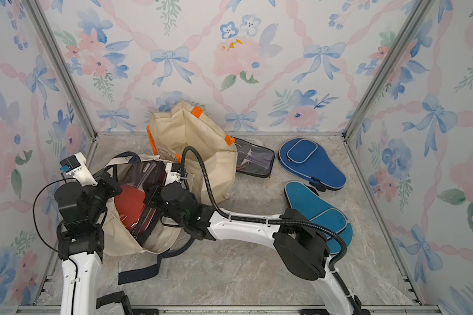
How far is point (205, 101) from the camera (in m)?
1.134
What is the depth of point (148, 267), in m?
0.857
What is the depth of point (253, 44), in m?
0.942
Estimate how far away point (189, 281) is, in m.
0.836
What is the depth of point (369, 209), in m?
0.998
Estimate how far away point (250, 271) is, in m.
0.853
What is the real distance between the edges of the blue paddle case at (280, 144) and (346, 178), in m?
0.286
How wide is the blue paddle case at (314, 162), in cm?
16.6
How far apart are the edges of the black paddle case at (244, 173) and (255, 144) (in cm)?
15.8
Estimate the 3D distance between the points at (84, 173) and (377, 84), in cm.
107.7
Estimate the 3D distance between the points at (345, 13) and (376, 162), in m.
0.575
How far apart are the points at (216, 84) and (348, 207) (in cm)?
69.0
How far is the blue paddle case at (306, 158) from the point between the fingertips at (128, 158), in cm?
70.9
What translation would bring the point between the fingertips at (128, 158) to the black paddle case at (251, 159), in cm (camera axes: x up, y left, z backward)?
0.0, -40.7, -36.1
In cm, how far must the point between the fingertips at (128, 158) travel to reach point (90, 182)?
12.9
